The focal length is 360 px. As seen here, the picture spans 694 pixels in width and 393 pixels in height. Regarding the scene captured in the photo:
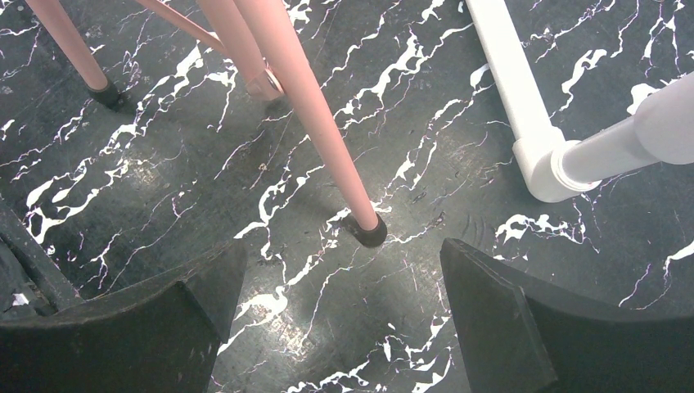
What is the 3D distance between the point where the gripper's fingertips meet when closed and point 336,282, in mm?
116

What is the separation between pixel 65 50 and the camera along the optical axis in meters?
0.22

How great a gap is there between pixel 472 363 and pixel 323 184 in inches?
7.13

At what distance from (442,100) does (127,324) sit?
0.873 ft

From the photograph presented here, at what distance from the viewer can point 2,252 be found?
273 millimetres

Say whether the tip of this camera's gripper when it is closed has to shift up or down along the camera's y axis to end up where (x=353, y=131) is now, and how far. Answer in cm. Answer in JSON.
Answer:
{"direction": "up", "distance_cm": 7.3}

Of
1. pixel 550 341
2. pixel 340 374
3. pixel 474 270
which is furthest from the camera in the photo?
pixel 340 374

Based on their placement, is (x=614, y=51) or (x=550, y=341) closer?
(x=550, y=341)

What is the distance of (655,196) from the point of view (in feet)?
0.86

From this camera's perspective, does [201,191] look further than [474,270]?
Yes

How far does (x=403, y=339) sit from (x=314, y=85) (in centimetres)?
18.9

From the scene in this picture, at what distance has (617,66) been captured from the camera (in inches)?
11.21

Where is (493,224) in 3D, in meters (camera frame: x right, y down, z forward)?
(0.109, 0.018, 0.263)

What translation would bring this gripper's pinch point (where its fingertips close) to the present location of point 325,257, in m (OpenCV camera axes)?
(-0.015, 0.023, 0.112)

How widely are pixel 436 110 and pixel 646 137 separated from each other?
0.15 metres

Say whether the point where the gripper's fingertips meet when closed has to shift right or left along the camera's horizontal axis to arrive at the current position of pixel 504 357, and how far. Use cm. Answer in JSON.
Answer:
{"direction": "right", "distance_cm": 4.2}

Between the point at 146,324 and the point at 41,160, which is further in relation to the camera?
the point at 41,160

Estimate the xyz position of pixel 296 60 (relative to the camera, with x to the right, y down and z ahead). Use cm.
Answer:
(-1.7, -4.8, 12.1)

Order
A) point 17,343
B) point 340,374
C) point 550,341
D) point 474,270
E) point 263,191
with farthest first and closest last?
point 263,191, point 340,374, point 474,270, point 550,341, point 17,343

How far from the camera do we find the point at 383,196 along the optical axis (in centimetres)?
26.9

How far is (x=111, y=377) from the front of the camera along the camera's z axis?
65mm

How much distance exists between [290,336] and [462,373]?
0.12 m

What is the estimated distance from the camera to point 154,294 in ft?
0.28

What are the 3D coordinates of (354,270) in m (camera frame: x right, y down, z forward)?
(0.005, 0.051, 0.259)

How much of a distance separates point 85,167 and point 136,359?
273 millimetres

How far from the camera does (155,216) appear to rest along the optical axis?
271mm

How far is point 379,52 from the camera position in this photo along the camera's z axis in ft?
0.96
